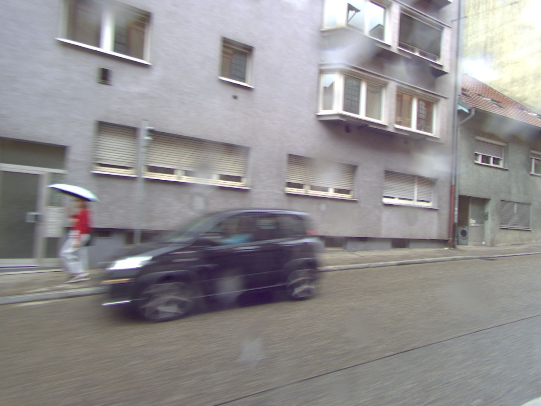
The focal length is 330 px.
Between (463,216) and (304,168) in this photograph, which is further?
(463,216)

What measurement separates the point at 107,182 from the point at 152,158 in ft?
4.22

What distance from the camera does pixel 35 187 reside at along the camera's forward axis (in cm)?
733

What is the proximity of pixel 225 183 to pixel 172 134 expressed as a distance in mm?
1876

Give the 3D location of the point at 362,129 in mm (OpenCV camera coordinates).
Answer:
(3292, -2522, 11929)

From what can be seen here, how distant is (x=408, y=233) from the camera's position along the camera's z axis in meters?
12.9

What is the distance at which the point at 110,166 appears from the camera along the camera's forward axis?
817 cm

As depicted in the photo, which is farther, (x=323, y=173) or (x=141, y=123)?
(x=323, y=173)

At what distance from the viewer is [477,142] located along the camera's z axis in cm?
1530

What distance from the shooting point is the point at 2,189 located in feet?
23.1

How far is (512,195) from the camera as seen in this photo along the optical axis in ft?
52.5

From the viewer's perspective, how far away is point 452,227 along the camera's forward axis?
13.8 m

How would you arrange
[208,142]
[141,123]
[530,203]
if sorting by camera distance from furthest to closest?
[530,203] → [208,142] → [141,123]

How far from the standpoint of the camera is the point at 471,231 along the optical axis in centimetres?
1507

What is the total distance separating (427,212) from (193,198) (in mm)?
9490

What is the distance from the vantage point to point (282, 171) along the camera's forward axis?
10312mm

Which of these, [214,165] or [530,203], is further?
[530,203]

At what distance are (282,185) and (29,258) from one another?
261 inches

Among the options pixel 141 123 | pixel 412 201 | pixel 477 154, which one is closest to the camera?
pixel 141 123

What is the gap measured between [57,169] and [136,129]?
2.01 metres

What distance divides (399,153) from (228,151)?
6849 mm

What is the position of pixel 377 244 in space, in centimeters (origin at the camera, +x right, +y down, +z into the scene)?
(396, 148, 1230)

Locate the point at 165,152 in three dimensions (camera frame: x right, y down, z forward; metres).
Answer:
(-2.79, -1.28, 8.81)
